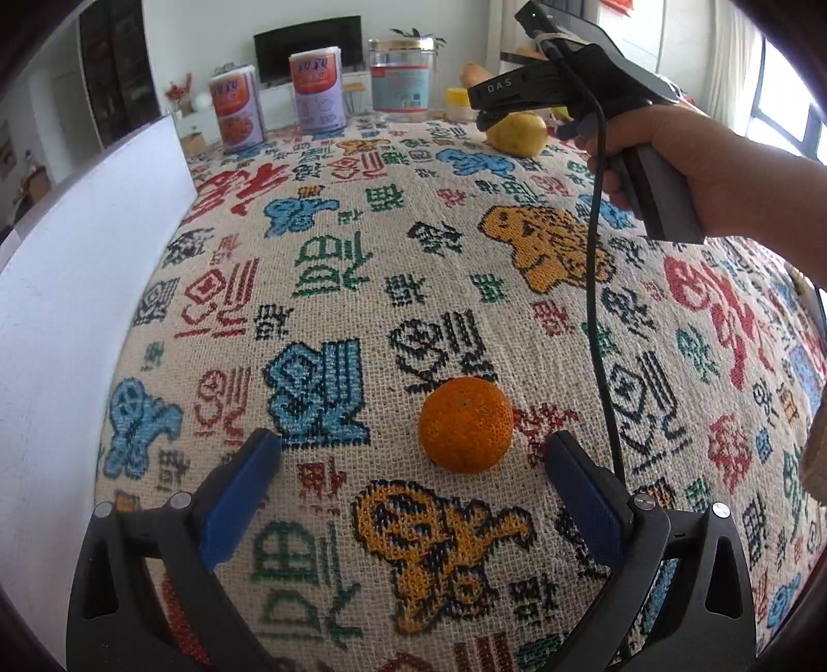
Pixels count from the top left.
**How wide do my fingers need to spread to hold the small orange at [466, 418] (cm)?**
~3.0 cm

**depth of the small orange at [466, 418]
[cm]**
~9.3 cm

